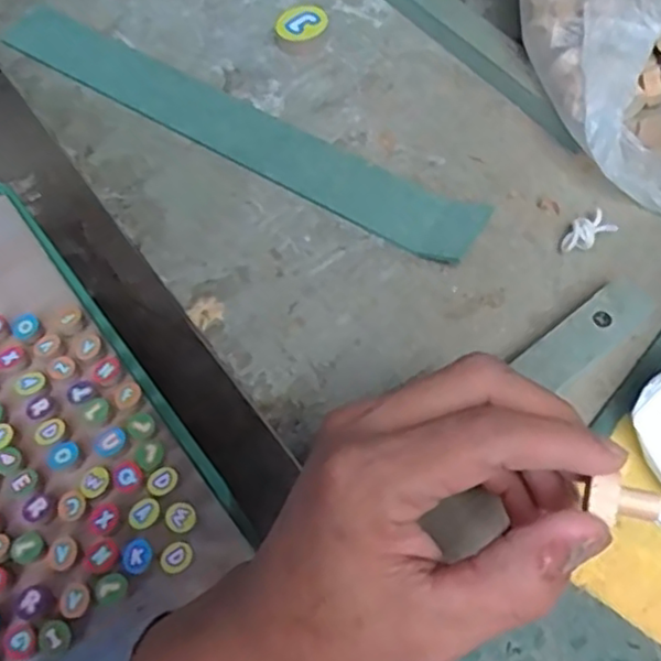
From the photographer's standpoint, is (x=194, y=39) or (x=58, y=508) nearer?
(x=194, y=39)

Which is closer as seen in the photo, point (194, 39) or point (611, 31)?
point (611, 31)

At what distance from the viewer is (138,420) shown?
0.76 m

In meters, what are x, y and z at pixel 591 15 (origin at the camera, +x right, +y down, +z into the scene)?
(0.124, -0.150, 0.317)

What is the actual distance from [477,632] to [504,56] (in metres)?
0.29

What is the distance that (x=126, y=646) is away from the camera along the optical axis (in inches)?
10.81

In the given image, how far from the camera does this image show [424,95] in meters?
0.37

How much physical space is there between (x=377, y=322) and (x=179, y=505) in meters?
0.49

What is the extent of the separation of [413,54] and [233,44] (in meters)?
0.10

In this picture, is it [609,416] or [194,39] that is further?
[194,39]

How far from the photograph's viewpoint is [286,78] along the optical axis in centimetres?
38.1

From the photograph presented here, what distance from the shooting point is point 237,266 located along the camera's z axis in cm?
32.5

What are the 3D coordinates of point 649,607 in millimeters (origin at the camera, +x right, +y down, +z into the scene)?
(114, 99, 247)

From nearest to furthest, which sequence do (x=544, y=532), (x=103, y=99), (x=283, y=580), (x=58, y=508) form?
(x=544, y=532)
(x=283, y=580)
(x=103, y=99)
(x=58, y=508)

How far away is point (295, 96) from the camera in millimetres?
374

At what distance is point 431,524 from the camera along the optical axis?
9.61 inches

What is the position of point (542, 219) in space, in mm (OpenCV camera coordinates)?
(102, -53, 328)

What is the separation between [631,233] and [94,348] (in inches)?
25.20

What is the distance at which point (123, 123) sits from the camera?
0.37 metres

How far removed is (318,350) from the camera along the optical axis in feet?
1.00

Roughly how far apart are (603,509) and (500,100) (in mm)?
243

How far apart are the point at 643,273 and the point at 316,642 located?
0.21 m

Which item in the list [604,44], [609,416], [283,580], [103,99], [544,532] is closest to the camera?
[544,532]
